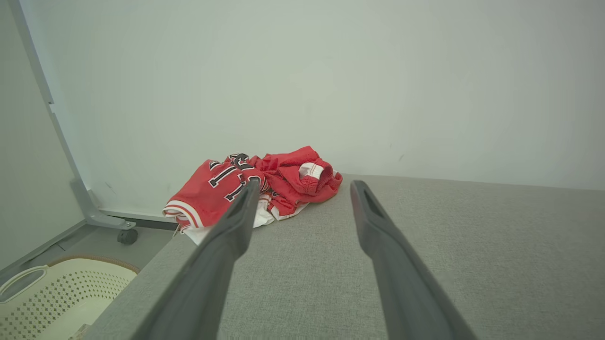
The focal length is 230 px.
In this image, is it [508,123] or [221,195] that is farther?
[508,123]

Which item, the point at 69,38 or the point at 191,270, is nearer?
the point at 191,270

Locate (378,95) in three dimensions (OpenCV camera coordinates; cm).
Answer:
(19.2, -21.7, 58.4)

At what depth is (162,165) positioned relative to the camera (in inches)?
30.65

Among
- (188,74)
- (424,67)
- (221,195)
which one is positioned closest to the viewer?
(221,195)

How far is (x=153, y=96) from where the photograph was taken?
681mm

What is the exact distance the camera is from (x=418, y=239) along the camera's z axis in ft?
1.046

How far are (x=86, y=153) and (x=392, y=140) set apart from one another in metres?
1.060

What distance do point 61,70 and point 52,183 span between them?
410 mm

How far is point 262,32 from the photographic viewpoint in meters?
0.564

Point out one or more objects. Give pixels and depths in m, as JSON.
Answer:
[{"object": "garment", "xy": [285, 179], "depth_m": 0.388}, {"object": "caster wheel", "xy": [126, 235], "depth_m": 0.848}, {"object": "basket", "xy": [56, 297], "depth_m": 0.571}]

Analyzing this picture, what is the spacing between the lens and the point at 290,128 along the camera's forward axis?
65.2cm

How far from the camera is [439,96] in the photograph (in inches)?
22.21

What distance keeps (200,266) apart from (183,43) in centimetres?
73.0

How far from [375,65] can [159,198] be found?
2.763 feet

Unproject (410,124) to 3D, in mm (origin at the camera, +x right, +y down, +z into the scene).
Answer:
(282, -148, 600)

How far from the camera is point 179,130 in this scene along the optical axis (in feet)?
2.339

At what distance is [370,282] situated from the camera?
0.264 m
